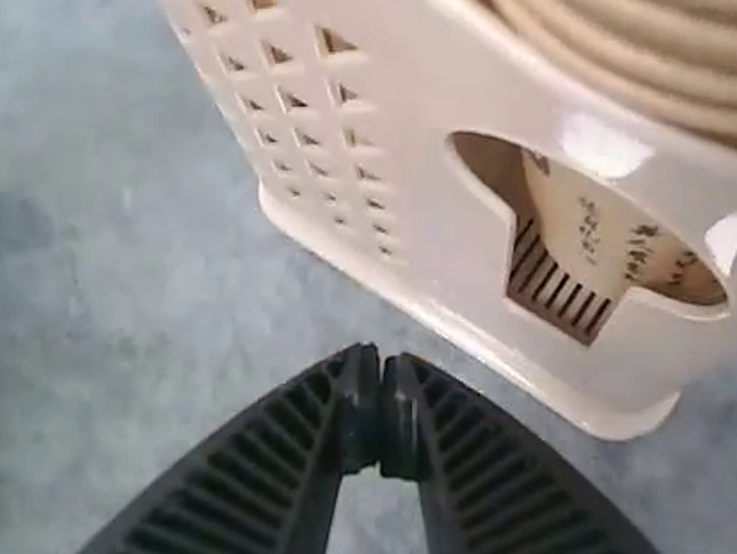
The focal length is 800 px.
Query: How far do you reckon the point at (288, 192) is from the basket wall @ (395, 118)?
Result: 9.8 cm.
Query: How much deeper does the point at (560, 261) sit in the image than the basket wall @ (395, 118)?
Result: 2.9 cm.
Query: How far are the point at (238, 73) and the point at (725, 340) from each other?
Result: 10.9 cm.
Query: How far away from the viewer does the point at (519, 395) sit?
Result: 23.2 cm.
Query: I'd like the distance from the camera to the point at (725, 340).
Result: 13.7 cm.
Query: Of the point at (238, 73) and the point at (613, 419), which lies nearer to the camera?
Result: The point at (238, 73).
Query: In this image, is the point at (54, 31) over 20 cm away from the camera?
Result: Yes.
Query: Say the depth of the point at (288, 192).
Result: 23.1 cm.
